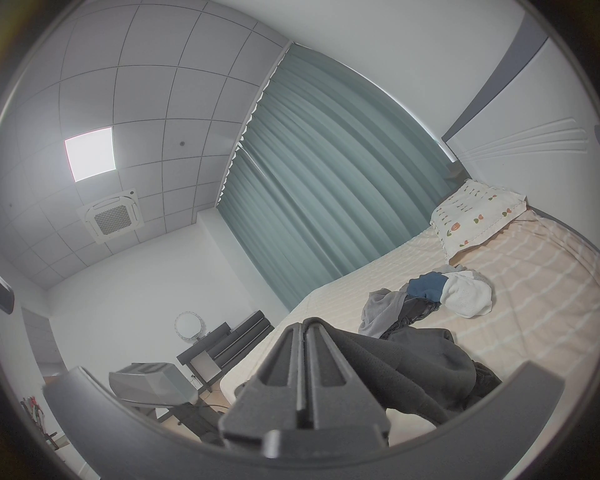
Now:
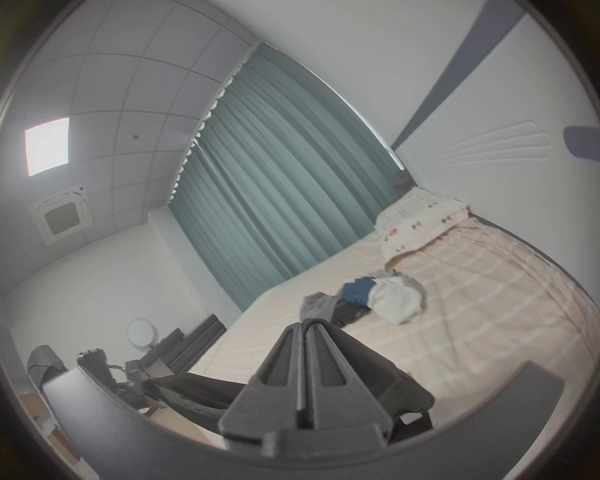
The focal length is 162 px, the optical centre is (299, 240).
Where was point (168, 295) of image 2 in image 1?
[216, 291]
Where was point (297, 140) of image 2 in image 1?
[343, 136]
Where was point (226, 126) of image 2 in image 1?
[269, 127]
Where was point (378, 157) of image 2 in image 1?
[428, 149]
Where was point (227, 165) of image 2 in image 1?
[274, 166]
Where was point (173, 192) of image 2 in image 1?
[221, 194]
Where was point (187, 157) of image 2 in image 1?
[233, 161]
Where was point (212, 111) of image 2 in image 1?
[253, 114]
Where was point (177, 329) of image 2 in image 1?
[224, 323]
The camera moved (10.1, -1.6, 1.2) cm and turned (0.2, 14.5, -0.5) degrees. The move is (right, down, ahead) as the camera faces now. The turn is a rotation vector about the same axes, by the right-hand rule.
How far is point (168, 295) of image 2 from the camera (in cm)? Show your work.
Match in image 1: (216, 291)
Lens distortion: too large to triangulate
Depth by eye: about 235.5 cm
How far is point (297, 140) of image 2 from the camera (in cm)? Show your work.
Match in image 1: (343, 136)
Lens distortion: too large to triangulate
Depth by eye: about 150.4 cm
